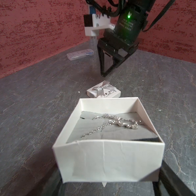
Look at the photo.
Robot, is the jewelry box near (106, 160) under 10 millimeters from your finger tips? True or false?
False.

